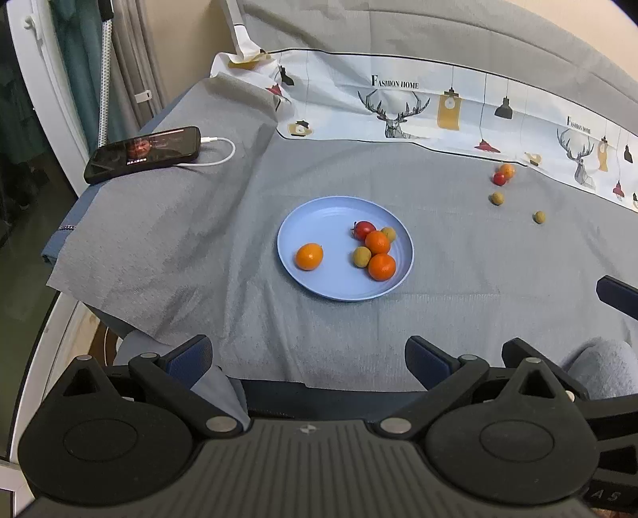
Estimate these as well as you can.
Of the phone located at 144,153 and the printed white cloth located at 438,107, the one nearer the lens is the phone.
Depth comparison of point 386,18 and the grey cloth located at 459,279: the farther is point 386,18.
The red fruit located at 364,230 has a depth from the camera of 419 mm.
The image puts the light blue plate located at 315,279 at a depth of 391 mm.
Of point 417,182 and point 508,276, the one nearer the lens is point 508,276.
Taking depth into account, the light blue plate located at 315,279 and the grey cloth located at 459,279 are 210 mm apart.
